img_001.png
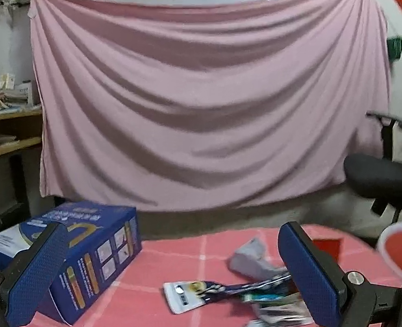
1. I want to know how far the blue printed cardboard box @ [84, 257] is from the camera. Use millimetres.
~240 mm.
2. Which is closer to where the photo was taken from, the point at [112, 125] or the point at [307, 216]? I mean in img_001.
The point at [112, 125].
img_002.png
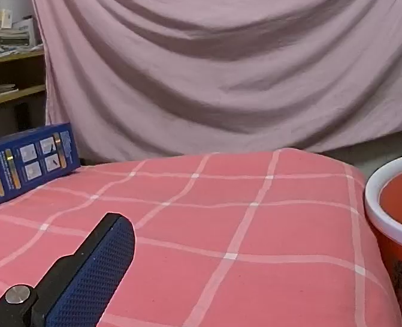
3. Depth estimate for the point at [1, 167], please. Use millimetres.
~452 mm.
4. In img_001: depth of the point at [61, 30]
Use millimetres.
~927 mm.
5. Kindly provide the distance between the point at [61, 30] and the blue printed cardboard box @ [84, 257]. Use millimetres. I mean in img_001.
~1139 mm.
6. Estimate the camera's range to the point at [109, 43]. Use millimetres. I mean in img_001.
~988 mm.
